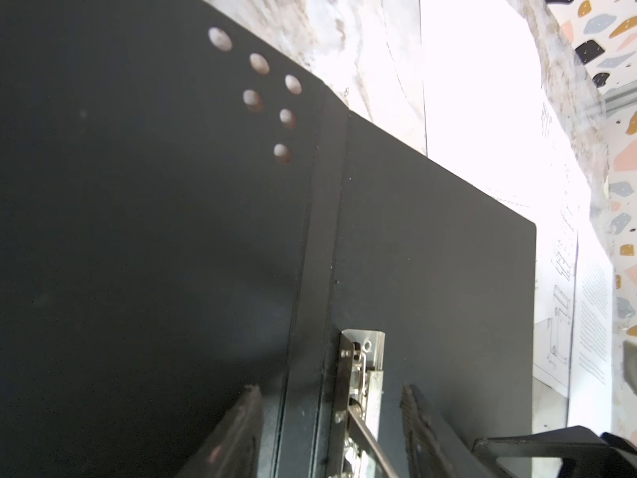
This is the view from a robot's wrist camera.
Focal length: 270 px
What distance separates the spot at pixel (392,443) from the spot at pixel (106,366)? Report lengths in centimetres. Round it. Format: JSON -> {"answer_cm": 13}
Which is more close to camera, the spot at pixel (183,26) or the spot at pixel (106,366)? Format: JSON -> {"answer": "spot at pixel (106,366)"}
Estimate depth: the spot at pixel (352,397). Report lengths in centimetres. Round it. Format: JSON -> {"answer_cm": 12}
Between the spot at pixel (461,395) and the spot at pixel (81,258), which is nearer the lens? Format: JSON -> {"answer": "spot at pixel (81,258)"}
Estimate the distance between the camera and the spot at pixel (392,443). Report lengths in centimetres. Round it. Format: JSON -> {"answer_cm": 13}
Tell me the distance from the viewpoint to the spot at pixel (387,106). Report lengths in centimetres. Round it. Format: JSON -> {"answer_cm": 16}
